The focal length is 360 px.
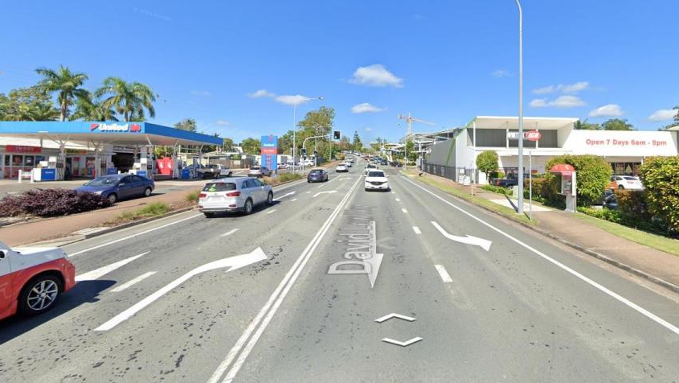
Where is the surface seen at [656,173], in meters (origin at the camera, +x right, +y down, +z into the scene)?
(9.88, -0.56, 10.91)

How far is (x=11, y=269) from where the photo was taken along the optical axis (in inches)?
188

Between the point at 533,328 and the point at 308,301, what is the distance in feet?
10.6

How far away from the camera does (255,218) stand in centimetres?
1457

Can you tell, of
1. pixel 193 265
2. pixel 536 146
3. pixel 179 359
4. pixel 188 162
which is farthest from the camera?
pixel 188 162

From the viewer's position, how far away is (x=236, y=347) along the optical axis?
4228 mm

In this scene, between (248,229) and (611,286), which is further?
(248,229)

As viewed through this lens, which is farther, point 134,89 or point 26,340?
point 134,89

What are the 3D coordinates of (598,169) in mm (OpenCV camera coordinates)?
(12189, -1036, 16562)

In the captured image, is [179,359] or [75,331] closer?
[179,359]

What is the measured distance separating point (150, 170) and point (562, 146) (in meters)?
48.7

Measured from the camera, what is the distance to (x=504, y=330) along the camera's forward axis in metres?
4.65

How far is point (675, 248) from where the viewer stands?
9.13 m

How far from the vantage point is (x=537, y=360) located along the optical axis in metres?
3.90

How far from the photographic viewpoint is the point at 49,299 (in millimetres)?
5418

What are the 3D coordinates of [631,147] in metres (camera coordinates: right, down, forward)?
(37.28, -5.57, 44.75)

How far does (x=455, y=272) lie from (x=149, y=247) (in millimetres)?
7894

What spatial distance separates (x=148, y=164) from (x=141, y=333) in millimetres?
36609

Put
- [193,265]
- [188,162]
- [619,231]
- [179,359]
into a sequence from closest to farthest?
1. [179,359]
2. [193,265]
3. [619,231]
4. [188,162]

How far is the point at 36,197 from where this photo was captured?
14639mm

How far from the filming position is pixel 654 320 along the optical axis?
5.02m

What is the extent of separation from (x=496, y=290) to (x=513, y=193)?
20.4 meters

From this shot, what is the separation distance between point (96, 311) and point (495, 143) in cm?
4728
